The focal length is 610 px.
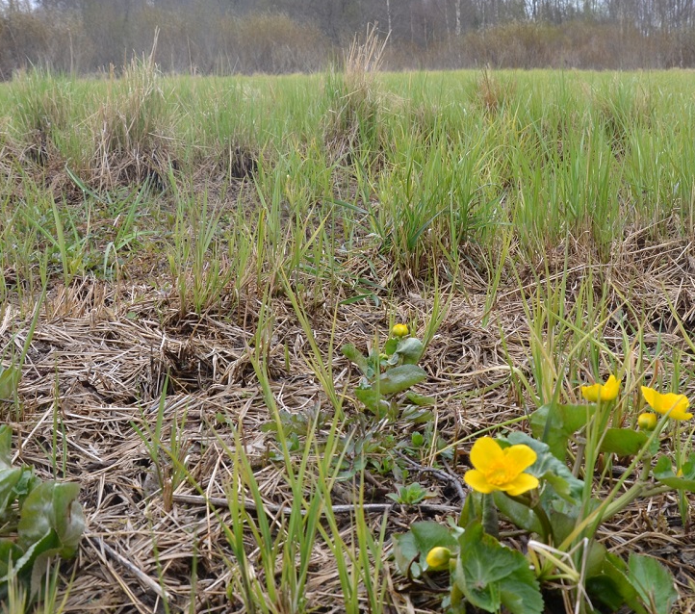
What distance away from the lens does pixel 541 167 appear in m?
2.24

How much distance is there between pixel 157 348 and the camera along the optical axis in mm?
1344

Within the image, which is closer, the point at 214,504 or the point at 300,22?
the point at 214,504

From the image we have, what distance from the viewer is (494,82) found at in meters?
3.44

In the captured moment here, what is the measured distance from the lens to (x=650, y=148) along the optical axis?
209 cm

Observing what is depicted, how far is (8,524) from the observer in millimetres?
806

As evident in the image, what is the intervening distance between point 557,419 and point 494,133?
1761 mm

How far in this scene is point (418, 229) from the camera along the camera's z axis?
5.64ft

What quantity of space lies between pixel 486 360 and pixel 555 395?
455 mm

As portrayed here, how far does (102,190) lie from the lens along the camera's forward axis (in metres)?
2.46

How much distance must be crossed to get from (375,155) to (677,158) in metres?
1.14

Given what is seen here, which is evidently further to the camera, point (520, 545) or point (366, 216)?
point (366, 216)

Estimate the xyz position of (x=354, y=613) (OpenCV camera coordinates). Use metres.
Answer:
(0.01, 0.35, 0.73)

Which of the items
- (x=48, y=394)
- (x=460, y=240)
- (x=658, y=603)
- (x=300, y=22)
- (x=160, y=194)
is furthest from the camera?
(x=300, y=22)

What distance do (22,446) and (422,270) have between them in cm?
110

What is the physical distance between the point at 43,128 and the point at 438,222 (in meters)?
2.13

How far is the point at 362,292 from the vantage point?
1679 millimetres

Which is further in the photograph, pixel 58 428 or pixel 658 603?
pixel 58 428

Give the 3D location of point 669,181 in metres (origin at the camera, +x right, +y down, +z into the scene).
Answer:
(1.00, -0.39, 1.93)

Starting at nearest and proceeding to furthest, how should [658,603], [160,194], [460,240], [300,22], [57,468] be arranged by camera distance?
[658,603] → [57,468] → [460,240] → [160,194] → [300,22]

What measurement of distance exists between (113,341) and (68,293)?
29 centimetres

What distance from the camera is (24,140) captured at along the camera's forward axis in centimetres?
272

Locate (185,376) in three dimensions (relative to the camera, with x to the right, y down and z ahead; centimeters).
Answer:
(-35, 15, 131)
